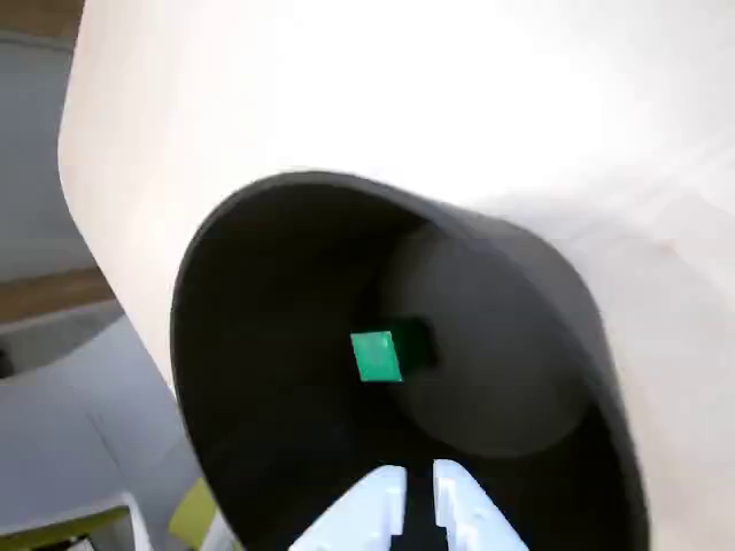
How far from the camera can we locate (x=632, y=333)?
0.411ft

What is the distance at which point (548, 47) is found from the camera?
0.118m

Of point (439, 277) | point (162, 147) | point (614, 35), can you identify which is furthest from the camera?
point (162, 147)

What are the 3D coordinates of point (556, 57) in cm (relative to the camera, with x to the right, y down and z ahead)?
(6.5, -7.2, 11.7)

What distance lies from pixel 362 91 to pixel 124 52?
154 mm

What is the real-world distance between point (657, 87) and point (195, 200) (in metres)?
0.201

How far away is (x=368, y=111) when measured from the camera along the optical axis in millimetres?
153

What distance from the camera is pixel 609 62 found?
111 mm

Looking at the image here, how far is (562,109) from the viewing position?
12.0 centimetres

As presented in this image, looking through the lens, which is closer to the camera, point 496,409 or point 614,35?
point 614,35

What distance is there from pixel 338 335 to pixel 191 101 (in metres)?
0.141

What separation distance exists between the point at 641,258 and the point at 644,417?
0.173 ft

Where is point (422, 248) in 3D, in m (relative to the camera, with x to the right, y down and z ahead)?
(0.034, -0.021, 0.156)

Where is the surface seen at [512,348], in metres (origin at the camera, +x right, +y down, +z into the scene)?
(0.066, 0.017, 0.147)

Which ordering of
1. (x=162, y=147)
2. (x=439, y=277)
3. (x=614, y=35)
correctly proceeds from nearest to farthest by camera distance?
(x=614, y=35)
(x=439, y=277)
(x=162, y=147)

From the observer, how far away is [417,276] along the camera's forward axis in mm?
160

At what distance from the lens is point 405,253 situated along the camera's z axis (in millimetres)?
160

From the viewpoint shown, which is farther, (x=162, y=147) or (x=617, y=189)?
(x=162, y=147)

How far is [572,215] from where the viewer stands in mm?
126

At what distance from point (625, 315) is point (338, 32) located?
14.1cm

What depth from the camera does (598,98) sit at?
0.115m

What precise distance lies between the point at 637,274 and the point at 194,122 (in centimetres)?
20.2
